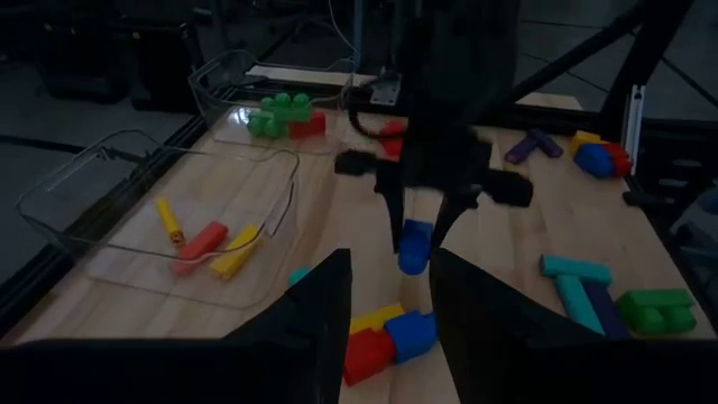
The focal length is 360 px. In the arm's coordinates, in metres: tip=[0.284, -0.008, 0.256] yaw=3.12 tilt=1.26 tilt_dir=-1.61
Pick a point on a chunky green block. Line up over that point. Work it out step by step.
Chunky green block: at (557, 265)
Where the gripper would land: below the image
Error right in the image ≈ 0.231 m
Error up in the image ≈ 0.223 m
Image right, in the arm's axes = (cos(yaw), sin(yaw)) = (cos(3.12), sin(3.12)) = (-1.000, 0.022)
Image up, in the arm's axes = (-sin(yaw), cos(yaw)) = (-0.022, -1.000)
Move = error right × image right + error up × image up = 0.231 × (-1.000, 0.022) + 0.223 × (-0.022, -1.000) = (-0.236, -0.218) m
New position = tip + move = (0.284, -0.008) + (-0.236, -0.218) = (0.048, -0.226) m
Length of the move = √((-0.236)² + (-0.218)²) = 0.321 m
Lined up to begin with (within 0.02 m)? 0.321 ≥ 0.02, so no
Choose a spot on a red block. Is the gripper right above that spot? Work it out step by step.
Red block: at (370, 347)
Where the gripper would land: below the image
Error right in the image ≈ 0.008 m
Error up in the image ≈ 0.109 m
Image right, in the arm's axes = (cos(yaw), sin(yaw)) = (cos(3.12), sin(3.12)) = (-1.000, 0.022)
Image up, in the arm's axes = (-sin(yaw), cos(yaw)) = (-0.022, -1.000)
Move = error right × image right + error up × image up = 0.008 × (-1.000, 0.022) + 0.109 × (-0.022, -1.000) = (-0.010, -0.109) m
New position = tip + move = (0.284, -0.008) + (-0.010, -0.109) = (0.274, -0.117) m
Length of the move = √((-0.010)² + (-0.109)²) = 0.109 m
Lined up (within 0.02 m)? 0.109 ≥ 0.02, so no
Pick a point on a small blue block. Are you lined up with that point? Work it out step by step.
Small blue block: at (415, 245)
Where the gripper would land: below the image
Error right in the image ≈ 0.051 m
Error up in the image ≈ 0.193 m
Image right, in the arm's axes = (cos(yaw), sin(yaw)) = (cos(3.12), sin(3.12)) = (-1.000, 0.022)
Image up, in the arm's axes = (-sin(yaw), cos(yaw)) = (-0.022, -1.000)
Move = error right × image right + error up × image up = 0.051 × (-1.000, 0.022) + 0.193 × (-0.022, -1.000) = (-0.055, -0.192) m
New position = tip + move = (0.284, -0.008) + (-0.055, -0.192) = (0.229, -0.200) m
Length of the move = √((-0.055)² + (-0.192)²) = 0.200 m
Lined up (within 0.02 m)? 0.200 ≥ 0.02, so no
